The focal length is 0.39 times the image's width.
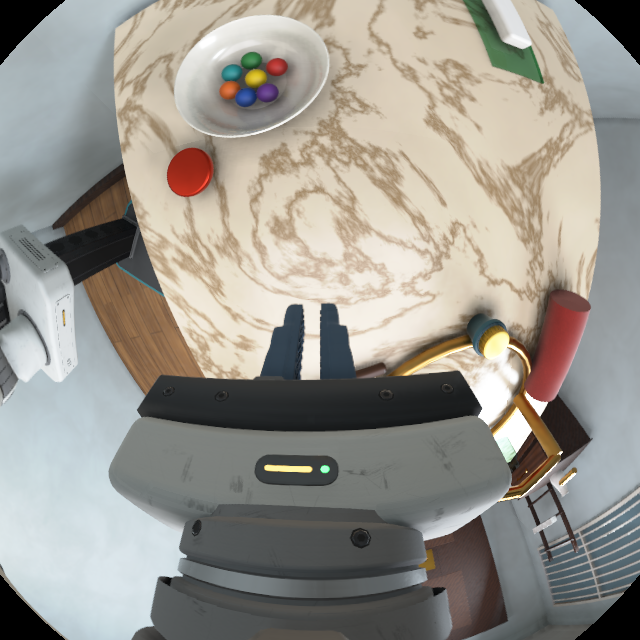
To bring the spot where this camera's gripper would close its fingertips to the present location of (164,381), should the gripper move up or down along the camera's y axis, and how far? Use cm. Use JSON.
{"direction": "down", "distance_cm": 2.4}

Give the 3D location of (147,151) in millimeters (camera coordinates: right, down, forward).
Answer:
(-258, -252, 243)

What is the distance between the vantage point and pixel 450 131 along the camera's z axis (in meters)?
0.24

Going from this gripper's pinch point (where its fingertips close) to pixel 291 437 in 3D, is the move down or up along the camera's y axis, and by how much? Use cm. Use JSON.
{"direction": "down", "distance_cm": 3.2}

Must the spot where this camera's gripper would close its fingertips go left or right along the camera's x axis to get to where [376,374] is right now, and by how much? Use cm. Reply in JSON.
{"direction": "right", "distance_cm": 10.3}

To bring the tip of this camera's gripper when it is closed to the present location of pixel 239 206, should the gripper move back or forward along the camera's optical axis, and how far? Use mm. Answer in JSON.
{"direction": "forward", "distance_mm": 133}

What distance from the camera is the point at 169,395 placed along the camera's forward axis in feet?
0.23

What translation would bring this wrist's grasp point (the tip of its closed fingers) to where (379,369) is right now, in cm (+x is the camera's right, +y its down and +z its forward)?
(10.7, 8.7, 24.5)

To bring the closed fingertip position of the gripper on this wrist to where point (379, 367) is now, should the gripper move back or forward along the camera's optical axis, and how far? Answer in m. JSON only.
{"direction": "forward", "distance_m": 0.245}

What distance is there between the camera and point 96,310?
1339 mm

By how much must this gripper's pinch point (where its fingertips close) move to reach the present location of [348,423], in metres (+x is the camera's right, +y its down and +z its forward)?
(0.013, 0.030, -0.103)

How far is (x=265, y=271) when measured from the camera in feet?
1.13

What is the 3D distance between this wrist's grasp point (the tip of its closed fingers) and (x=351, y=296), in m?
0.21

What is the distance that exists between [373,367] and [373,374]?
0.48 inches

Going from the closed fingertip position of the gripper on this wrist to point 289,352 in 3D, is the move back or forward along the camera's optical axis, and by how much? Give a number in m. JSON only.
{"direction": "back", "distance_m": 0.051}

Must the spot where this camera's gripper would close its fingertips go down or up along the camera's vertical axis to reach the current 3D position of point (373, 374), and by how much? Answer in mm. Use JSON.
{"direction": "down", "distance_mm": 96}

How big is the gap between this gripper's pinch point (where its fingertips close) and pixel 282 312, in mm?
218

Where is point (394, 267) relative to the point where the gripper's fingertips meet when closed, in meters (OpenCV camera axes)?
(0.113, -0.074, 0.177)

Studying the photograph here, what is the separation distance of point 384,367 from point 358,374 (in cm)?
4.7

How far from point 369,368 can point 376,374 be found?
0.053 feet
